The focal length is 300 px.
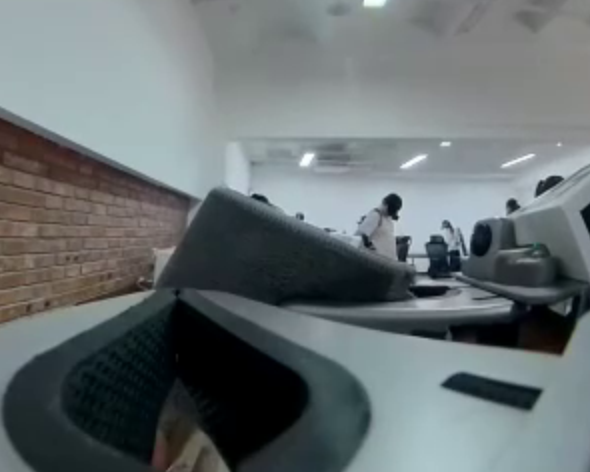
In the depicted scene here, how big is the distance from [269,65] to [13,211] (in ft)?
9.555

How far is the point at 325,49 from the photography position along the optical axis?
2.956 metres

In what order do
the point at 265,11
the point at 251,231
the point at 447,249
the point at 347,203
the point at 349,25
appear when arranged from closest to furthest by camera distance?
the point at 251,231, the point at 265,11, the point at 349,25, the point at 347,203, the point at 447,249

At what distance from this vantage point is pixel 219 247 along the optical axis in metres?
0.163

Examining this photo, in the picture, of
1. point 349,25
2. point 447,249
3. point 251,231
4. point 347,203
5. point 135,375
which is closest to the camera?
point 135,375

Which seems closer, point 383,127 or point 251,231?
point 251,231

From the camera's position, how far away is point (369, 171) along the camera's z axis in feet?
17.540

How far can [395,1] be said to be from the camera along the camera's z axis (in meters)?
2.529

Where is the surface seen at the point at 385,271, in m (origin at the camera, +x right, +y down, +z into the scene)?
(0.040, 0.016, 0.148)

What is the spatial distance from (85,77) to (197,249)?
1.064 meters

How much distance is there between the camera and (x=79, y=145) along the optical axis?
841 mm

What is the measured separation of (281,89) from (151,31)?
186.5cm

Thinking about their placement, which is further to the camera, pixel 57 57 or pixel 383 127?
pixel 383 127

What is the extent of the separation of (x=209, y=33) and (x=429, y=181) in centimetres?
464.2

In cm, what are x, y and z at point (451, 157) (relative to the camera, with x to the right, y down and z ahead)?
(287.4, -125.5, 557.4)

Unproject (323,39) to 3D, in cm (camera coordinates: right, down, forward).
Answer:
(43.9, -204.1, 293.1)

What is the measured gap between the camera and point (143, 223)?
1813 mm

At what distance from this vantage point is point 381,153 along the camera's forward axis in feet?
17.300

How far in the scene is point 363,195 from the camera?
5.393 metres

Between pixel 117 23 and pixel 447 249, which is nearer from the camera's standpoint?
pixel 117 23

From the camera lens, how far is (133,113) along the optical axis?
1205mm

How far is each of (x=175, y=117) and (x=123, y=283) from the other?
44.90 inches

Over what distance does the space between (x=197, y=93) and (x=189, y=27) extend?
1.922ft
